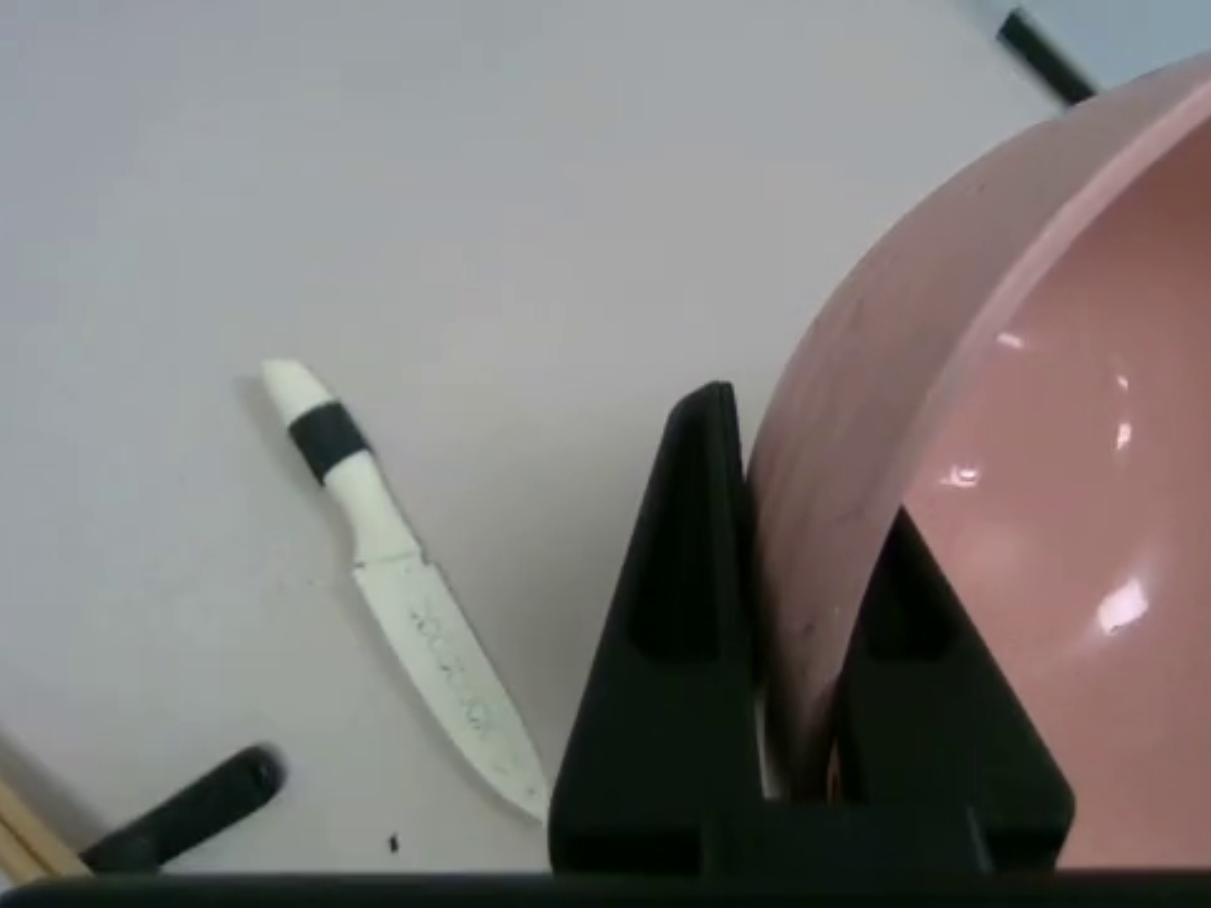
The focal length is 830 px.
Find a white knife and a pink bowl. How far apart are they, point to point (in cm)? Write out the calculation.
White knife: at (397, 578), depth ~ 31.2 cm
Pink bowl: at (1154, 356), depth ~ 14.5 cm
Gap across the image ~ 20.5 cm
Depth gap = 31.2 - 14.5 = 16.7 cm
Distance = sqrt(gap across the image**2 + depth gap**2) = sqrt(20.5**2 + 16.7**2) = 26.4 cm
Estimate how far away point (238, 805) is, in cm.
26.6
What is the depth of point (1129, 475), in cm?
15.2
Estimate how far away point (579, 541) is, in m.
0.352
